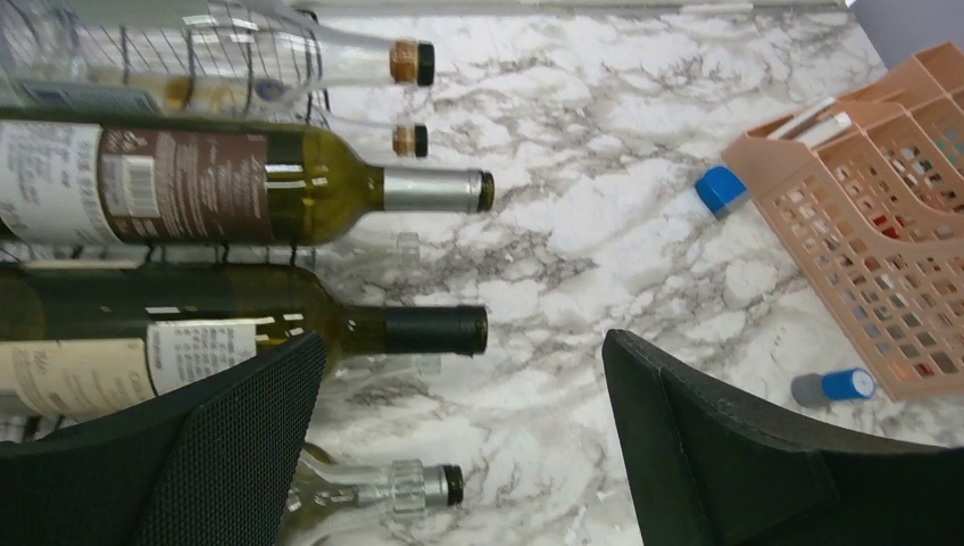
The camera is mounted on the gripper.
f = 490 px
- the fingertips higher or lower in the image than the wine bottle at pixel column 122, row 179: lower
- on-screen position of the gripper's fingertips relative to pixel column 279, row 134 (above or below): below
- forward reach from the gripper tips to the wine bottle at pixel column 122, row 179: 11.5 cm
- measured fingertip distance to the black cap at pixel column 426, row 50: 23.5 cm
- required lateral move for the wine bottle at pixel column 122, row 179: left
